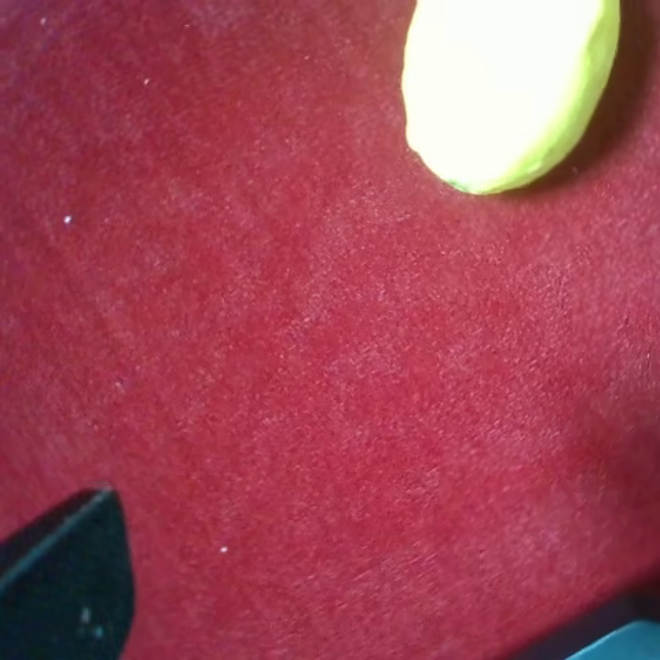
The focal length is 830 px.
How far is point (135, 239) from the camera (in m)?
0.30
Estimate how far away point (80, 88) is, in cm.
29.7
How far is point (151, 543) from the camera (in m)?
0.30
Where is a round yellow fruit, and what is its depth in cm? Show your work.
Pixel: (505, 76)
Edges: (403, 96), (600, 96)
Size in pixels = 600 - 403 = 197 px
True size: about 5.6 cm
Distance from the camera = focal length * true size / size in pixels = 830 * 5.6 / 197 = 23.6 cm
